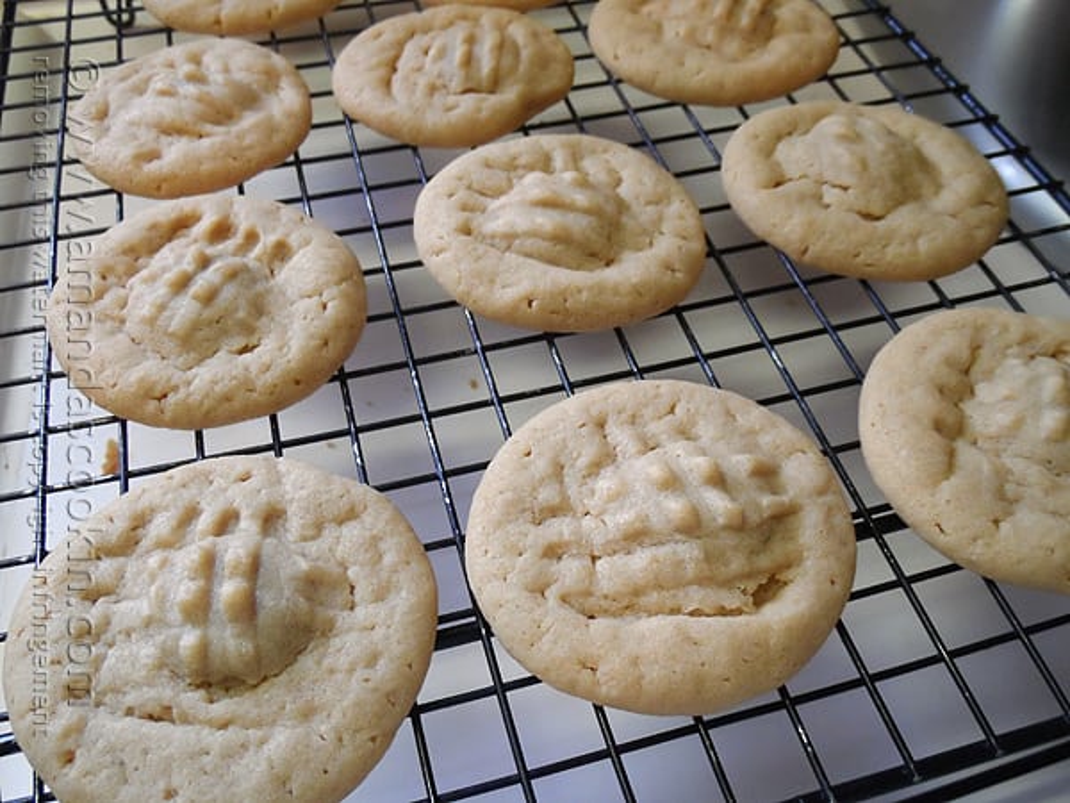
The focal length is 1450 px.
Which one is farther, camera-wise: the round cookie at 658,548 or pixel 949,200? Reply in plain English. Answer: Pixel 949,200, by depth.
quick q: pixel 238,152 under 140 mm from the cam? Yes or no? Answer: no
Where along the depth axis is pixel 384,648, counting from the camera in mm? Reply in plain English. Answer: About 234 mm.
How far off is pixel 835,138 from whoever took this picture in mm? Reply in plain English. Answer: Somewhere near 309 mm.
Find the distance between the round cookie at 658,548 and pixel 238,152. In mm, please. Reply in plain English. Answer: ~131 mm
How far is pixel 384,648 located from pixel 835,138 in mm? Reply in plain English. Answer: Roughly 150 mm.
